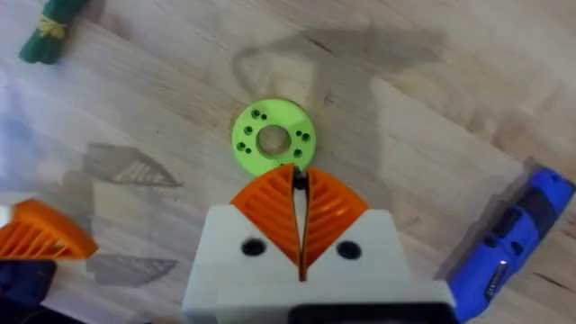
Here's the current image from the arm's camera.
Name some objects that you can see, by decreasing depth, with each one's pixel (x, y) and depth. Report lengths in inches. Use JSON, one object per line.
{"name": "blue cordless screwdriver", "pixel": [523, 226], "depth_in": 13.9}
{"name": "lime green ring", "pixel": [285, 113], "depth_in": 13.1}
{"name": "green wire bundle", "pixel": [45, 45], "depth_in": 12.5}

